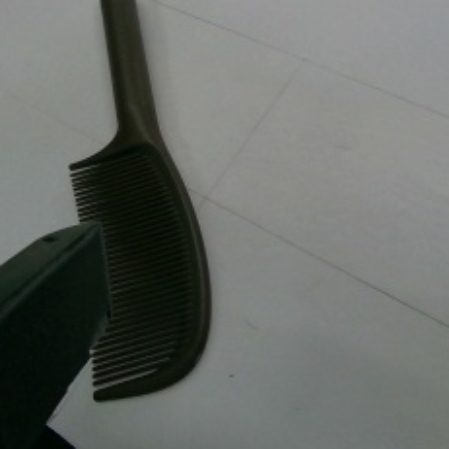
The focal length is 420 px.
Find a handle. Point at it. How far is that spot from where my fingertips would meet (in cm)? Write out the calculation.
Where the fingertips would meet: at (310, 247), depth ≈ 11.2 cm
Handle: at (119, 8), depth ≈ 22.5 cm
Forward = object depth − fingertip depth = 22.5 − 11.2 = 11.3 cm
Right of the fingertips ≈ -9.3 cm
Down from the fingertips ≈ -12.0 cm
Straight-line distance = √(forward² + right² + down²) = √(11.3² + (-9.3)² + (-12.0)²) = 18.9 cm
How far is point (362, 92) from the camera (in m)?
0.212
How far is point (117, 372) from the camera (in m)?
0.167
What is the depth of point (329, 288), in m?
0.175
